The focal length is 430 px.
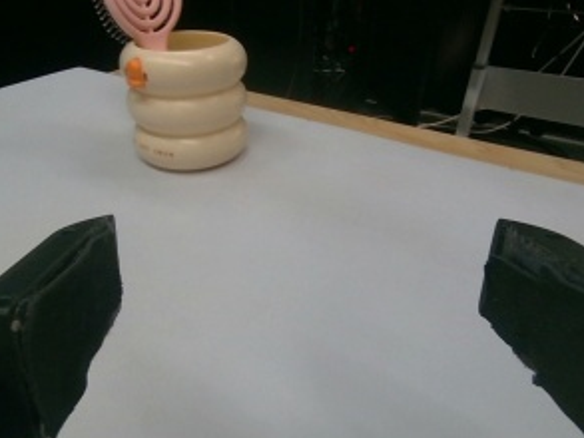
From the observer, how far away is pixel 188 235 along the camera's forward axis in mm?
290

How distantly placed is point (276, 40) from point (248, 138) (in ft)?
4.14

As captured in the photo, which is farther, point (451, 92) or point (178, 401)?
point (451, 92)

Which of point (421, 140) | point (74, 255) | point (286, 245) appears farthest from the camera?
point (421, 140)

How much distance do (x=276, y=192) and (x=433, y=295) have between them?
145 millimetres

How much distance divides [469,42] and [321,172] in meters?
1.70

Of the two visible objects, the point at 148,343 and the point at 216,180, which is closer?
the point at 148,343

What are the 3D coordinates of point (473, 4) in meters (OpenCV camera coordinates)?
(0.675, -0.805, 1.673)

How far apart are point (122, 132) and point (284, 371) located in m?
0.33

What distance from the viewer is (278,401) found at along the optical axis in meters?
0.19

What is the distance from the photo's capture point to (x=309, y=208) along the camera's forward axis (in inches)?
12.79

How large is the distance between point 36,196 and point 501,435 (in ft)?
1.10

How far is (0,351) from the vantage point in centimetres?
5.8

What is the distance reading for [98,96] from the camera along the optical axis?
52.4 cm

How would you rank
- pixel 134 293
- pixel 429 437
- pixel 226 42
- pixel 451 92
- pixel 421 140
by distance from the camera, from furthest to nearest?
pixel 451 92
pixel 421 140
pixel 226 42
pixel 134 293
pixel 429 437

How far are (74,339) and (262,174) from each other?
300 mm

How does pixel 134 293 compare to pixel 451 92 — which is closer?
pixel 134 293

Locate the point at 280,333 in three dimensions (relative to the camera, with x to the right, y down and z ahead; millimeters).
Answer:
(-7, 59, 224)

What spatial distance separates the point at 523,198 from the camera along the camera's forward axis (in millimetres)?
349

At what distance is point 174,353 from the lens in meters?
0.21

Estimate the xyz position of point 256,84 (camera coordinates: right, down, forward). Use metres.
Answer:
(-0.137, -0.504, 1.613)

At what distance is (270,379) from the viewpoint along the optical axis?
7.91 inches

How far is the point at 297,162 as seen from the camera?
387mm
